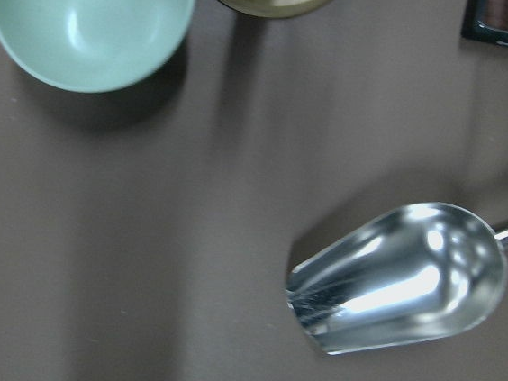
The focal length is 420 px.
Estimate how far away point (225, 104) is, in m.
0.33
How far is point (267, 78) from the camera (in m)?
0.33
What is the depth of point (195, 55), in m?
0.33
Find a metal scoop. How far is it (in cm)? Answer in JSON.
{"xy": [418, 275], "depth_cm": 30.5}
